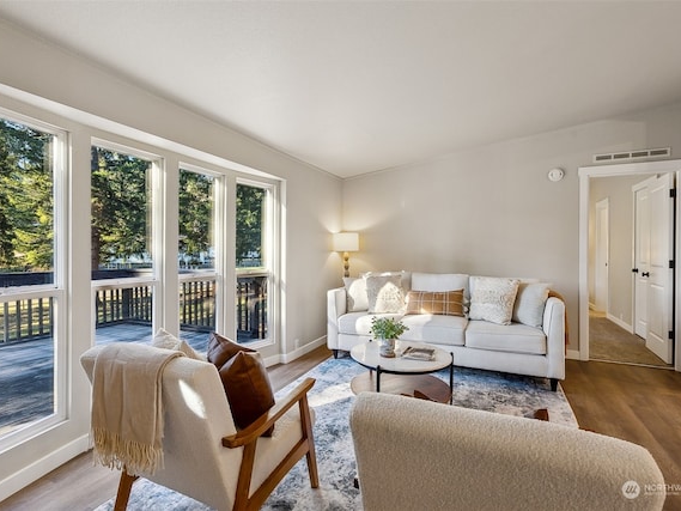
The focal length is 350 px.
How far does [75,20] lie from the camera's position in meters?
1.63

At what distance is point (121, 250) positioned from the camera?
2503mm

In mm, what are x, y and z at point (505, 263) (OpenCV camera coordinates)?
(2066, 105, 4506)

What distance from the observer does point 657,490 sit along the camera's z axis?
1.97 feet

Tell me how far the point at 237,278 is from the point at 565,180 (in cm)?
390

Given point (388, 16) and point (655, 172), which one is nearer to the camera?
point (388, 16)

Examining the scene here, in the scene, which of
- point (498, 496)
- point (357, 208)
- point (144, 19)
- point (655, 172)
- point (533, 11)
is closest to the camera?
point (498, 496)

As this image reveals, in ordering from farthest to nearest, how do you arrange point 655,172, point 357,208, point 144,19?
point 357,208 → point 655,172 → point 144,19

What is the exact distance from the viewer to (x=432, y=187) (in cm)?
487

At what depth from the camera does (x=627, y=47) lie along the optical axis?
255cm

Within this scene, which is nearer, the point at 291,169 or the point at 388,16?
the point at 388,16

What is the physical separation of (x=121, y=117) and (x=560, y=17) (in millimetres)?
2738

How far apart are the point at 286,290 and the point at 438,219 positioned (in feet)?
7.55

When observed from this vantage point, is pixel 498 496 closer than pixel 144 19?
Yes

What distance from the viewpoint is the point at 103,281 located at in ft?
7.75

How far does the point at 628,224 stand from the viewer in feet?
18.2

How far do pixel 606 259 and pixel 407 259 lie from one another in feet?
13.7

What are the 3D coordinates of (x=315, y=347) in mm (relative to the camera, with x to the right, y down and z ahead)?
(-331, 1191, 4546)

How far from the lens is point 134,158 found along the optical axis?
2.61m

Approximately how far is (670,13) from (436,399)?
112 inches

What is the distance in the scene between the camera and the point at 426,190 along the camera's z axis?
16.1ft

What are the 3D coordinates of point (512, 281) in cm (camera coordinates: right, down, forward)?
(178, 27, 373)

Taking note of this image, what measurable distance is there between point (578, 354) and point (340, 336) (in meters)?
2.72
